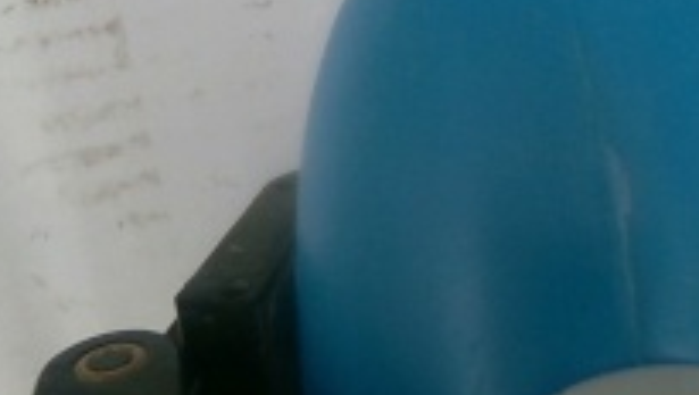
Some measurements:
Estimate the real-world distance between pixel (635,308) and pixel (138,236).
roughly 0.194 m

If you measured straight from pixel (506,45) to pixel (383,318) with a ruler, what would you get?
roughly 0.031 m

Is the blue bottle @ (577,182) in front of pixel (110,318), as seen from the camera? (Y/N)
Y

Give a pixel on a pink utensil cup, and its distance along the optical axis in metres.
pink utensil cup not visible

